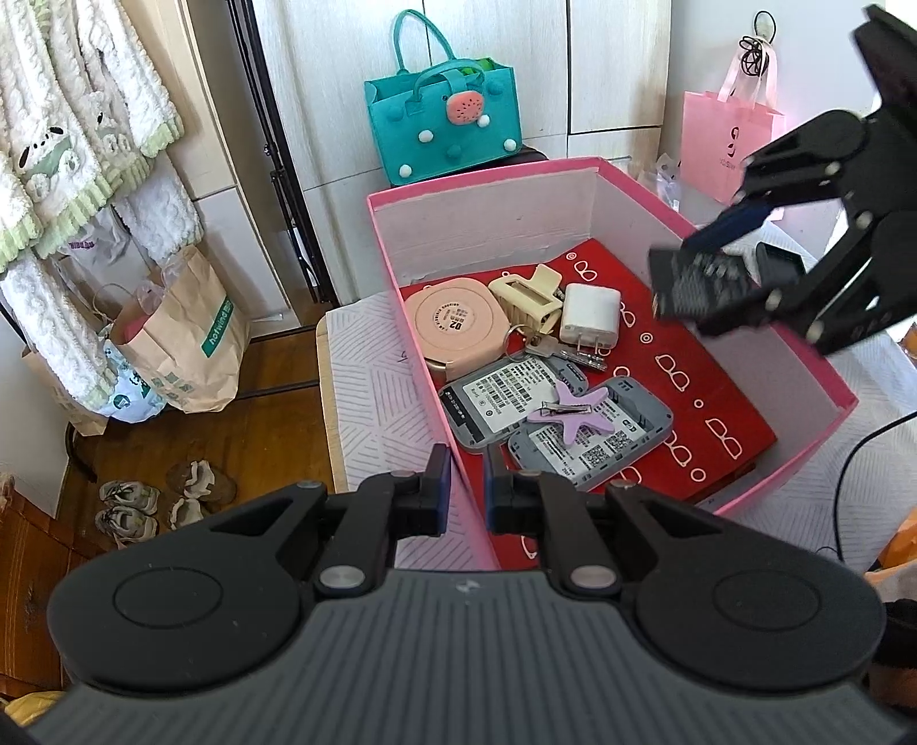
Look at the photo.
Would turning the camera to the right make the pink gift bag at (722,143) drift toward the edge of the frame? no
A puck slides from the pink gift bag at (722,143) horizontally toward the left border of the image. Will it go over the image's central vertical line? yes
